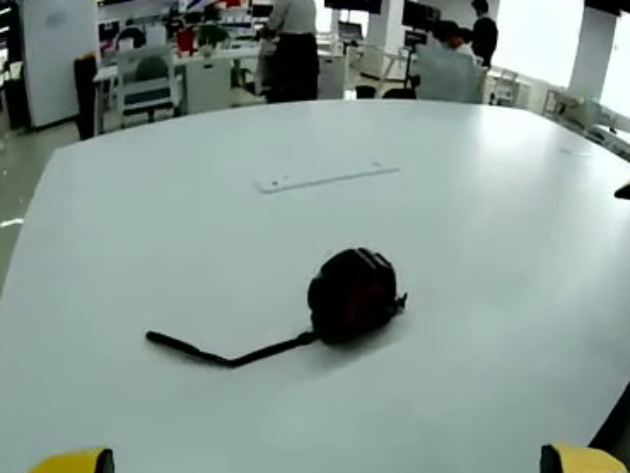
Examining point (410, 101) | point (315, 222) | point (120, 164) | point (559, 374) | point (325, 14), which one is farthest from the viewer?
point (325, 14)

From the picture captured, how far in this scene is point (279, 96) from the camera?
308.7cm

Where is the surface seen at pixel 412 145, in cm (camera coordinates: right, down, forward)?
(23.4, -22.5, 84.9)

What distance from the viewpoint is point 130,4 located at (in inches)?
182.47

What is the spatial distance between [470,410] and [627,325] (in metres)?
0.321

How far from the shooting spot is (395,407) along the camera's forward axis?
0.285 metres

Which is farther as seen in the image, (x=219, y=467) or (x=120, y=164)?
(x=120, y=164)

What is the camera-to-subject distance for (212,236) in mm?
490

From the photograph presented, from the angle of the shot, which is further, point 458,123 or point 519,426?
point 458,123

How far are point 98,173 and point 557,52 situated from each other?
6.055 meters

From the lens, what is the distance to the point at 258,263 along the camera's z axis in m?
0.444

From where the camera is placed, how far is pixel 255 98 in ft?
11.868

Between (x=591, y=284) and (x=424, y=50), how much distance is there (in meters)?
1.611

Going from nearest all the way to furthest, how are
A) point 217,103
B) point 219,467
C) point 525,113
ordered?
point 219,467
point 525,113
point 217,103

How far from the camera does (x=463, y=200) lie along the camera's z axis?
2.039 ft

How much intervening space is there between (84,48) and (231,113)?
15.000 ft

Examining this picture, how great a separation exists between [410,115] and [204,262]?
91.9cm

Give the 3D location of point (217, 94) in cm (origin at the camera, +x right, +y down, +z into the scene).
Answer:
(-98.0, -142.1, 334.7)

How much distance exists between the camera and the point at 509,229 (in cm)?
55.0

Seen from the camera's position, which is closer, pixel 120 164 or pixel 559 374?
pixel 559 374

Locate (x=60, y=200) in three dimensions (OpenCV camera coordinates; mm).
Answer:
(-495, -83, 579)

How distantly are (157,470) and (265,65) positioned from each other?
3508mm

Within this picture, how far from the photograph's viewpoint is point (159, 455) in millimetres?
236
